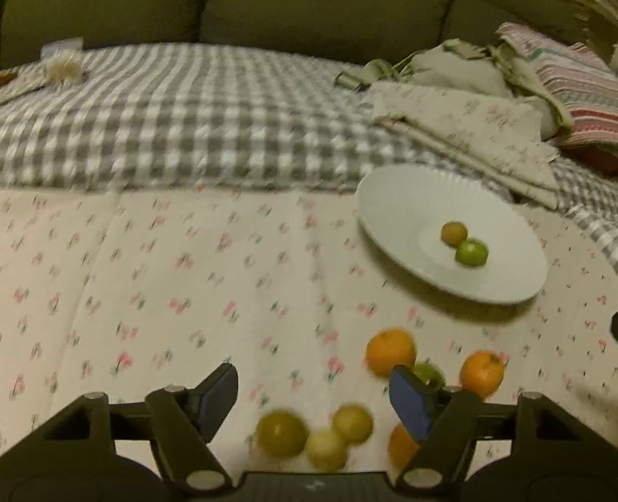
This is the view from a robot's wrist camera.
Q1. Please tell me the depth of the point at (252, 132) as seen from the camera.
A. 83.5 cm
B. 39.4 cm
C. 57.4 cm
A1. B

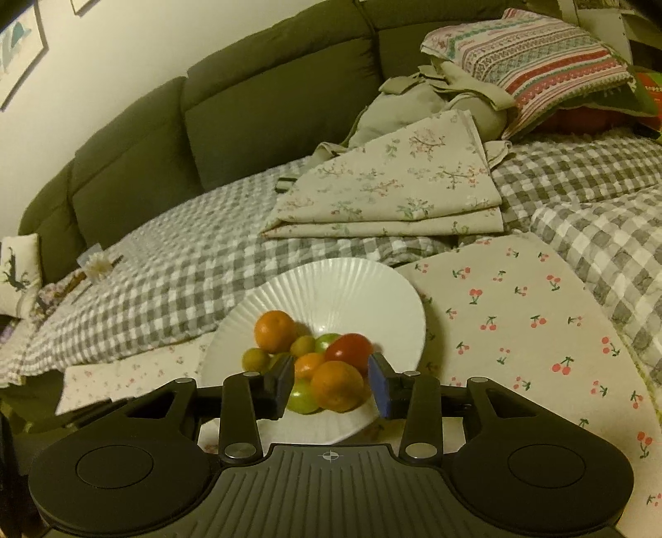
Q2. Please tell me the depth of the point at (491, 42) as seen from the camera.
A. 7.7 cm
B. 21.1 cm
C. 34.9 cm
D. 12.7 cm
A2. C

